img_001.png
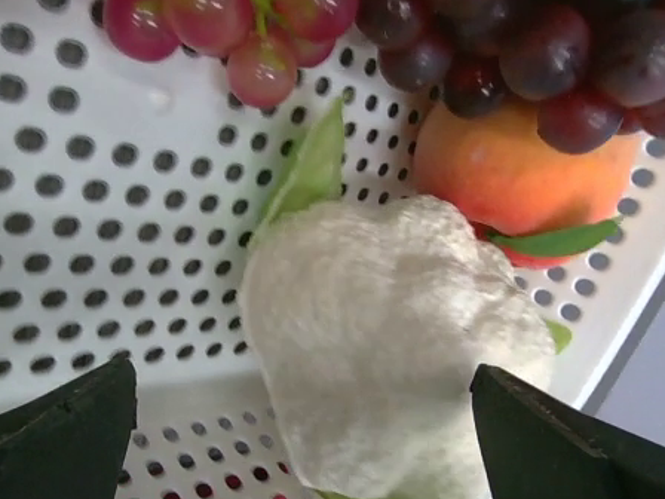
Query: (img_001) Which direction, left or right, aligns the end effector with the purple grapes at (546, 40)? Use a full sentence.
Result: To grasp the purple grapes at (546, 40), the jaws have to slide right.
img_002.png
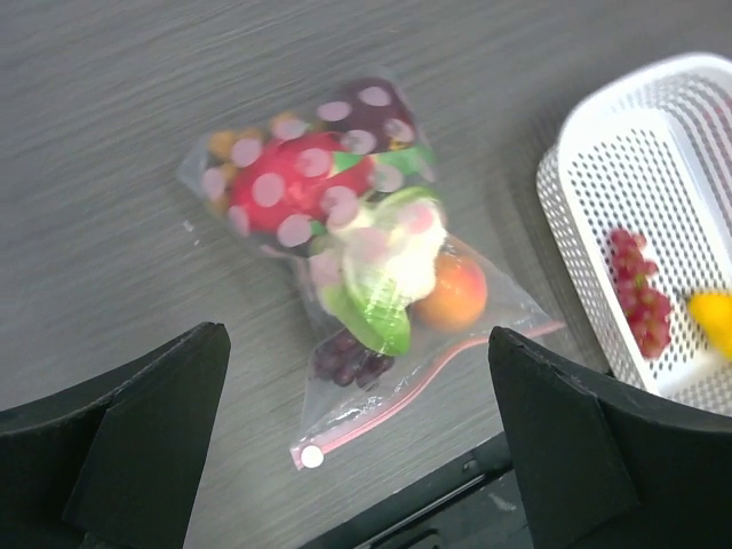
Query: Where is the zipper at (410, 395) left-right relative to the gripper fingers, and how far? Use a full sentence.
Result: The lateral shift required before the jaws line up with the zipper at (410, 395) is 1.5 in to the right.
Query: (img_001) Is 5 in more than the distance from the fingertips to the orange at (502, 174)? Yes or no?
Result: yes
